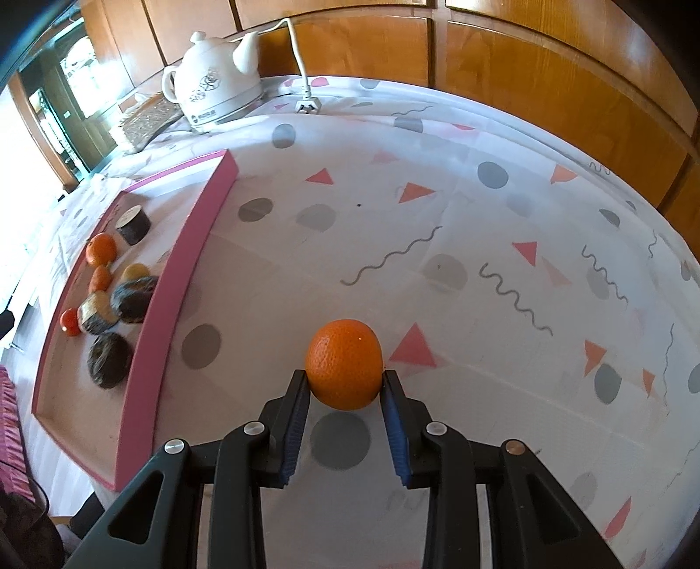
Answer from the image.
nearer item, the loose orange at pixel column 344, row 363 vs the counter at pixel column 481, row 244	The loose orange.
real distance the loose orange at pixel column 344, row 363 to the counter at pixel column 481, row 244	14.4 centimeters.
the surface at column 562, row 385 distance from viewpoint	12.4 centimeters.
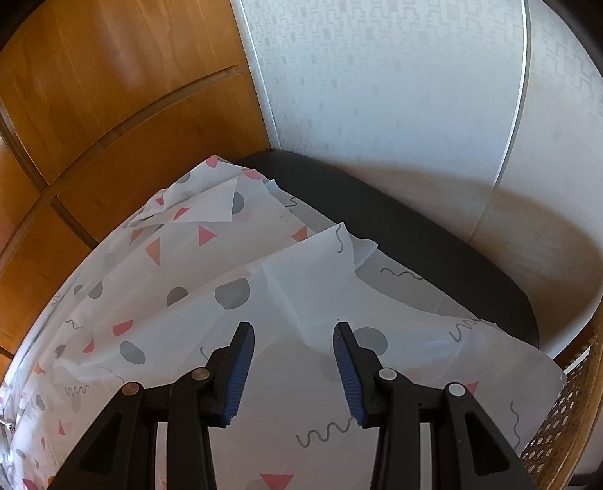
nearer item, the surface at column 490, row 334 vs the surface at column 142, row 259	The surface at column 490, row 334.
real distance the surface at column 283, row 357 to the dark seat at pixel column 416, row 241	19.1 centimeters.
the dark seat at pixel column 416, row 241 distance from viewpoint	25.6 centimeters.
